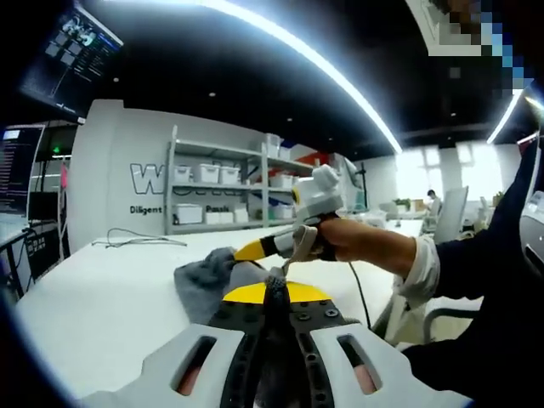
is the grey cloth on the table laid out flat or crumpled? it's crumpled and bunched up.
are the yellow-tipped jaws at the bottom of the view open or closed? they look closed, or very nearly so, with the yellow tips almost meeting in the middle.
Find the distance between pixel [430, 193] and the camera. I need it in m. 3.49 m
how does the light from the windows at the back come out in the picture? it's overexposed, so the windows are just bright white.
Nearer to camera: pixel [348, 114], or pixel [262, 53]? pixel [262, 53]
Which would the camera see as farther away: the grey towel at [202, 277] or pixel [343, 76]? pixel [343, 76]
